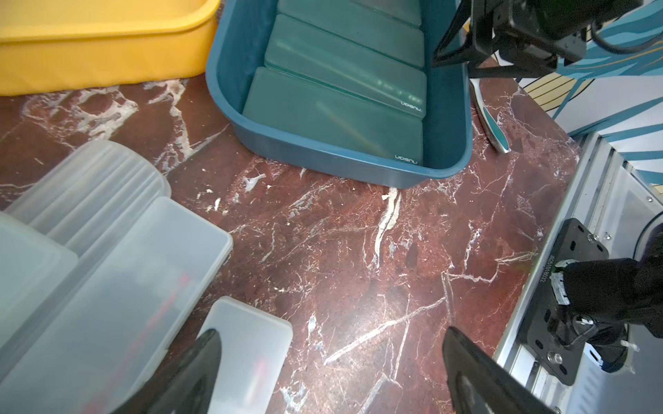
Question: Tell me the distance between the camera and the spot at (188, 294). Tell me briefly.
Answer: 18.2 cm or so.

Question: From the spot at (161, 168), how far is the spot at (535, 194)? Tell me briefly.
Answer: Best guess: 47.9 cm.

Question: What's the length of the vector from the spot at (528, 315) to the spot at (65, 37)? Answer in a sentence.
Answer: The distance is about 49.4 cm.

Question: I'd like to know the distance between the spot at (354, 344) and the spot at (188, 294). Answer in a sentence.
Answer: I'd say 15.2 cm.

